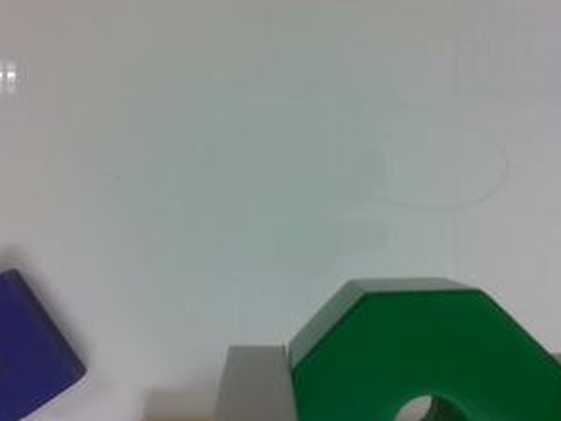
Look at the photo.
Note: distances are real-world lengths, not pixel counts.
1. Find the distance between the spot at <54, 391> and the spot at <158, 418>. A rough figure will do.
roughly 65 mm
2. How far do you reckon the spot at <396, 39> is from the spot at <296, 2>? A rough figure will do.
roughly 65 mm
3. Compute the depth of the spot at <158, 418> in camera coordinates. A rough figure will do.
roughly 370 mm
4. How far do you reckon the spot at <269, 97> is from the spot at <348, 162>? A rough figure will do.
roughly 63 mm
